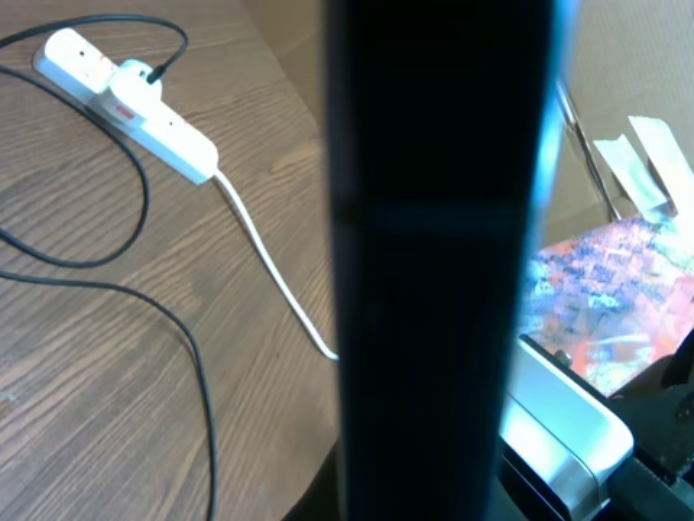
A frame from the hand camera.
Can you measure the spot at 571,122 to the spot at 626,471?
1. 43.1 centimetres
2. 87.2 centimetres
2

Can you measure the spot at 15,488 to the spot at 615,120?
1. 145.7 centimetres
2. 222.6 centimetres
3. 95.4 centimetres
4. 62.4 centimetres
3

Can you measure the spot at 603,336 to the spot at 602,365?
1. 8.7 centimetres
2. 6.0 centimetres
1

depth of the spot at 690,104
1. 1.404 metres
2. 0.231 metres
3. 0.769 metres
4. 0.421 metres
3

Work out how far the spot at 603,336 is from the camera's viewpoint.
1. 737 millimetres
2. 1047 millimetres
2

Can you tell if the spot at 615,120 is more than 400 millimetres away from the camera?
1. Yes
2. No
1

